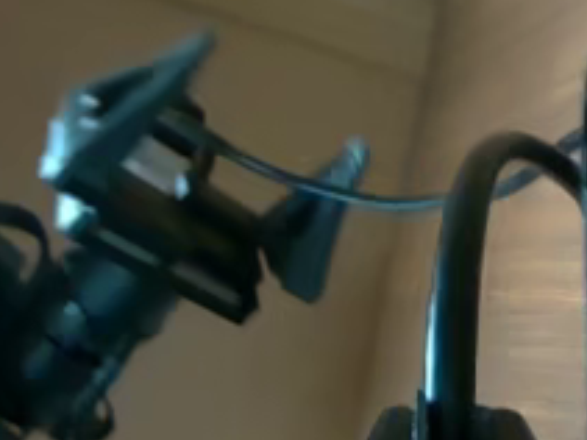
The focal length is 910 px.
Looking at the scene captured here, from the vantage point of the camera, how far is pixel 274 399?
102.3 cm

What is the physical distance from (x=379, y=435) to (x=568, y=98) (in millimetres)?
706

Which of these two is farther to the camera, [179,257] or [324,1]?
[324,1]

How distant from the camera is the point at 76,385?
46.0cm

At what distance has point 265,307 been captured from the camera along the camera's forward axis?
1.021 metres

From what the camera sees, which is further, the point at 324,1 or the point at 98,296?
the point at 324,1

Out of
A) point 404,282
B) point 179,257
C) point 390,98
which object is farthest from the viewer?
point 390,98

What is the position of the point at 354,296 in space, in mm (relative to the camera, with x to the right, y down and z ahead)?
(73, 85, 1041)

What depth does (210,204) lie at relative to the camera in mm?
458

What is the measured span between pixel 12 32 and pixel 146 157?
580 mm

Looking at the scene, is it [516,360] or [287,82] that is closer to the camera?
[516,360]

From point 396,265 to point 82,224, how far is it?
0.668 meters

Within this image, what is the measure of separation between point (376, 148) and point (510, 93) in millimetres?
240

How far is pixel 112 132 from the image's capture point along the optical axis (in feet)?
1.307

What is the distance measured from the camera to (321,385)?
1034 mm

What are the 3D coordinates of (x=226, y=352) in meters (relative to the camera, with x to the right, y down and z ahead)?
(-0.065, 0.139, 1.014)

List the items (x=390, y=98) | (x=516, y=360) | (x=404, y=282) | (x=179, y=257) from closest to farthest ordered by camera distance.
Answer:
(x=179, y=257) → (x=516, y=360) → (x=404, y=282) → (x=390, y=98)

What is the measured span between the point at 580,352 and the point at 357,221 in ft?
1.386

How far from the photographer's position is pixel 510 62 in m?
0.869

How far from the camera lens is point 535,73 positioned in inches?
31.96

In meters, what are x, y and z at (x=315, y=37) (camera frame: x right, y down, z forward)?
(0.028, -0.212, 1.045)

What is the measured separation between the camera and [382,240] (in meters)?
1.047

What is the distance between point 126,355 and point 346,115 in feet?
2.109
